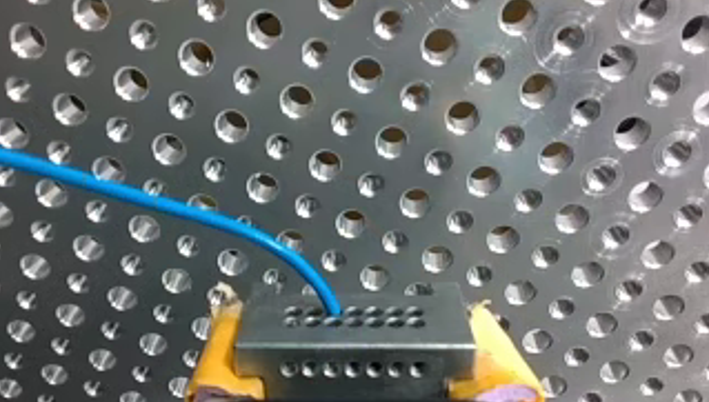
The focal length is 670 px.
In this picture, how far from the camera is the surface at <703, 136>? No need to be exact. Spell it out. Eighteen centimetres.
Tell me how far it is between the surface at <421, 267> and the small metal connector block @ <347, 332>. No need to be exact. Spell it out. Nine centimetres.
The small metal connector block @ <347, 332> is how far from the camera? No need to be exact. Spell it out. Eleven centimetres.
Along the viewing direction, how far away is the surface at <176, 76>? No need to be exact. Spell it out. Eighteen centimetres.
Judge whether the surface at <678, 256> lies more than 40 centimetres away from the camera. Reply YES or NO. NO.
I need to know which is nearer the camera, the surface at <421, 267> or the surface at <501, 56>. The surface at <501, 56>.
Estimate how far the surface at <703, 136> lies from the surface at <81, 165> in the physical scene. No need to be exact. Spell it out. Seventeen centimetres.
